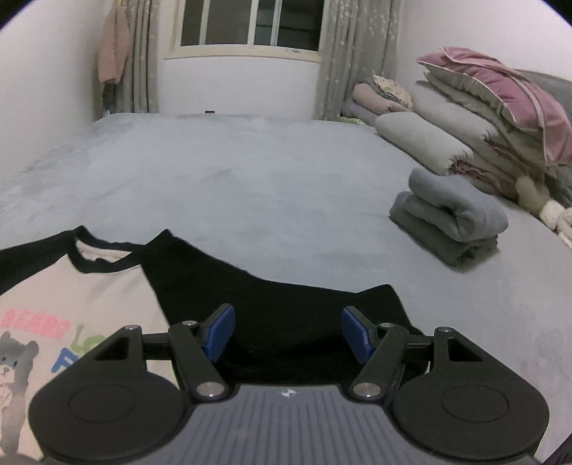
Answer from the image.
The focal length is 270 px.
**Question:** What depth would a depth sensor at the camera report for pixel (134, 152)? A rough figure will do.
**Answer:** 23 inches

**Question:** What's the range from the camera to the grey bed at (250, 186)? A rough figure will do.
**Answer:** 18 inches

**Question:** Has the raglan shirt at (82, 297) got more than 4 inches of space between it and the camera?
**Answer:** yes

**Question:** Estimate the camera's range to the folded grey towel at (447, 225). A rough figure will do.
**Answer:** 13 inches

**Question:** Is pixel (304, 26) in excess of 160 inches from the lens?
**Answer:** no

